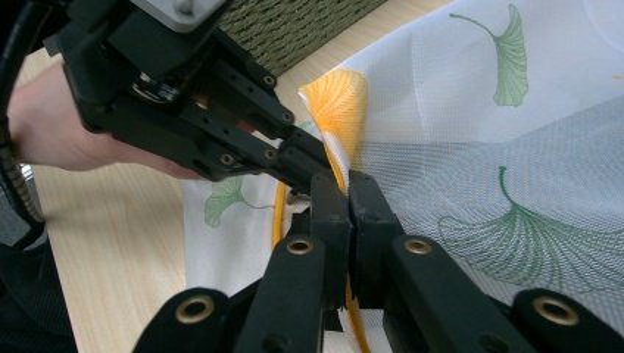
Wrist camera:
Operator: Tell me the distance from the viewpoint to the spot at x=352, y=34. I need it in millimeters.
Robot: About 324 millimeters.
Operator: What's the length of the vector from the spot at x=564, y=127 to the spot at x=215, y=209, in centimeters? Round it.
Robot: Estimated: 25 centimeters.
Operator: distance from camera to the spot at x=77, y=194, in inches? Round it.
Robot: 11 inches.
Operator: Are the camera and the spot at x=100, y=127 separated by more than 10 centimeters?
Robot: Yes.
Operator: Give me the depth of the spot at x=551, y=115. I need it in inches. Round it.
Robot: About 9 inches.
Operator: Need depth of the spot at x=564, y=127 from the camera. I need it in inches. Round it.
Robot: 8 inches or so.
